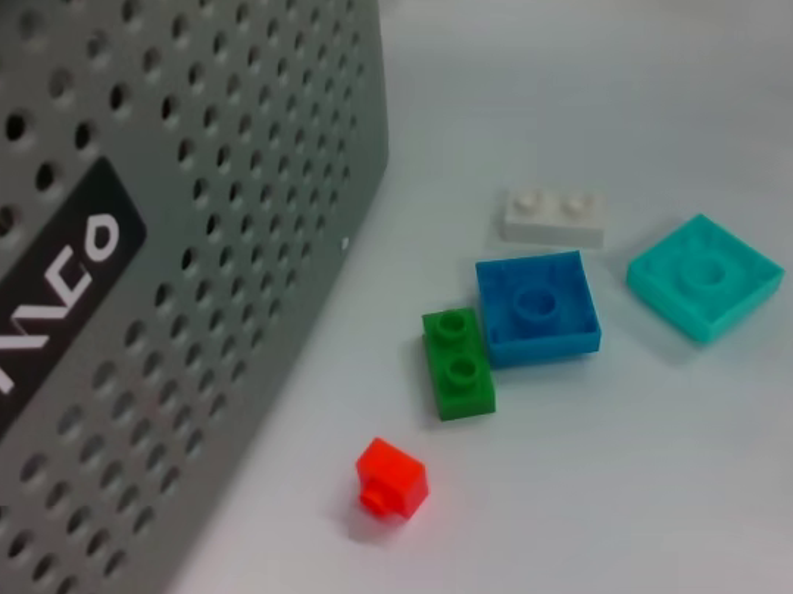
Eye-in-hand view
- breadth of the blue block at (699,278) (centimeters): 3.2
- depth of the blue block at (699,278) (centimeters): 26.3
